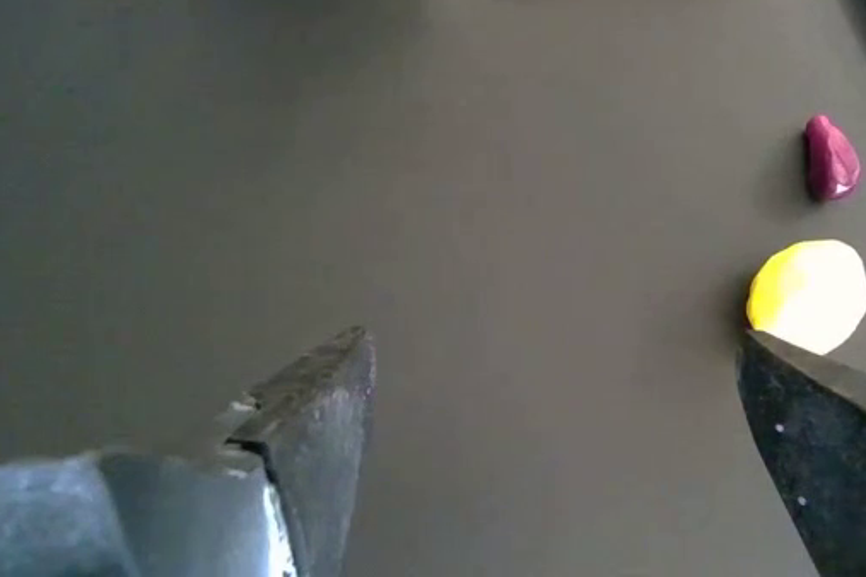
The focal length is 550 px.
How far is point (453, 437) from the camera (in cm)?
24.8
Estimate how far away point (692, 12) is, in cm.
36.9
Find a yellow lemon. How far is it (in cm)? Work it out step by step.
Pixel: (808, 303)
Endpoints: (761, 269), (865, 313)
Size in pixels = sqrt((865 - 761)**2 + (313 - 269)**2) = 113 px
Actual size ~ 5.2 cm
Distance = focal length * actual size / size in pixels = 550 * 5.2 / 113 = 25.3 cm
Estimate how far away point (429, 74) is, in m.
0.32
